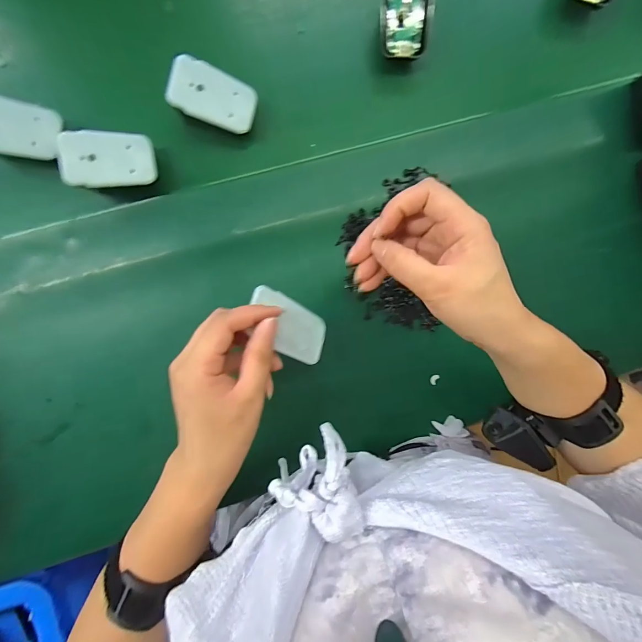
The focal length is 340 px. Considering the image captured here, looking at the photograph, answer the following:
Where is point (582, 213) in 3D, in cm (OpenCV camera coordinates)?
(31.0, -12.7, 40.5)

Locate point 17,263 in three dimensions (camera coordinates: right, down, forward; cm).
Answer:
(-26.4, -5.0, 29.8)

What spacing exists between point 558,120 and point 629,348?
0.28 m

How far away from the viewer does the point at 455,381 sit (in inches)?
13.57

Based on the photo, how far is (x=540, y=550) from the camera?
15.4 cm

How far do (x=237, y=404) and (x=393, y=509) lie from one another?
11.0 cm

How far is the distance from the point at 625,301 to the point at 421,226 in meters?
0.33

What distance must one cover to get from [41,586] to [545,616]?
1.331 feet

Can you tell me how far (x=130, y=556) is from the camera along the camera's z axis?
0.24 metres

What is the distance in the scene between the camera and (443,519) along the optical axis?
0.563 feet

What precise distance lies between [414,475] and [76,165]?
0.34 m

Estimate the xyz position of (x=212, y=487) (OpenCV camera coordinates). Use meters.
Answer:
(-0.072, 0.110, 0.226)

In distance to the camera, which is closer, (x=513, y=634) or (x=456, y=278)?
(x=513, y=634)

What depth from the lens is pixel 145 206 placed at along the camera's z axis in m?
0.32

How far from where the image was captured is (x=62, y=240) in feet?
0.99

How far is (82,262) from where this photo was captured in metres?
0.31

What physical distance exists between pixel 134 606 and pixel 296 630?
136 mm

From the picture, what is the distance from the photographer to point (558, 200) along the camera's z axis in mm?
422

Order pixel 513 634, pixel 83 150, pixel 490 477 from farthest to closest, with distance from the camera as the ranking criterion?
pixel 83 150 > pixel 490 477 > pixel 513 634

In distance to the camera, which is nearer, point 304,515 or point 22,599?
point 304,515

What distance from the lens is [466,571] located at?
0.16 meters

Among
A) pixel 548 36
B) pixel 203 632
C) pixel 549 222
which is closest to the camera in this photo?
pixel 203 632

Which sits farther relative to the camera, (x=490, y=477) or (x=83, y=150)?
(x=83, y=150)
